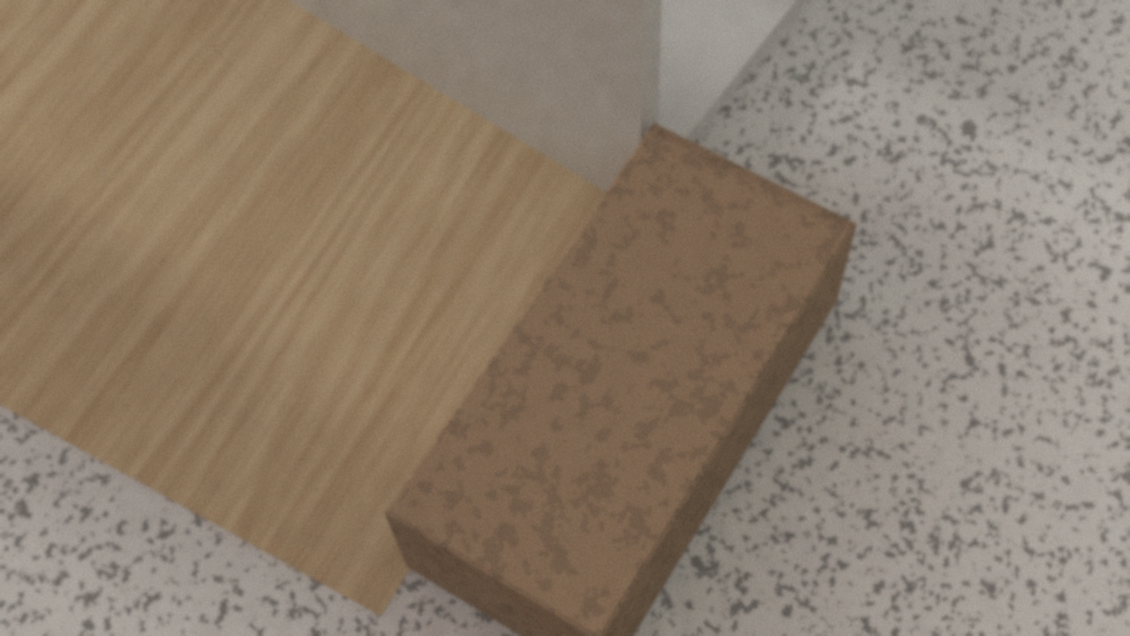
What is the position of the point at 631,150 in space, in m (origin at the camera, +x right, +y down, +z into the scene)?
(0.014, -0.036, 0.356)

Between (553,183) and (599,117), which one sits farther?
(553,183)

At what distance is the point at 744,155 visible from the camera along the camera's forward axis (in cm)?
38.4

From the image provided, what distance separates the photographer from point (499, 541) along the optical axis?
307 mm

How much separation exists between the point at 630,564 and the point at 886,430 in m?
0.078

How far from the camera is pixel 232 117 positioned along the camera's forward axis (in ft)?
1.290

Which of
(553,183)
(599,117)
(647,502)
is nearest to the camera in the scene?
(647,502)

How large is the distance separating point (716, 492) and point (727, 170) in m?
0.067

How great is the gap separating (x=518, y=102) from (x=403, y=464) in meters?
0.086

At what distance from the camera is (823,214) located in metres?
0.334

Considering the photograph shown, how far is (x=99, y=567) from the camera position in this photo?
0.346 metres

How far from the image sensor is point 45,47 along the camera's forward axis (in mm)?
404

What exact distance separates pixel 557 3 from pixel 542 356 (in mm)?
70

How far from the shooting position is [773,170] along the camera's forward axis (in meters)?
0.382

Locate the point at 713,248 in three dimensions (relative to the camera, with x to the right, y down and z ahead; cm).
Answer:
(3.0, -1.4, 33.2)

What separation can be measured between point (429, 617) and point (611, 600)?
0.176 ft

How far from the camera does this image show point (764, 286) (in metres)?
0.327

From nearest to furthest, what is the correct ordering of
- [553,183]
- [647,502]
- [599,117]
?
[647,502]
[599,117]
[553,183]

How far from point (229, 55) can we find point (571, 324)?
5.13 inches

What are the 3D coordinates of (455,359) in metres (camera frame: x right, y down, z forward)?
(-0.024, 0.009, 0.363)

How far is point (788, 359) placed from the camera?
13.40 inches
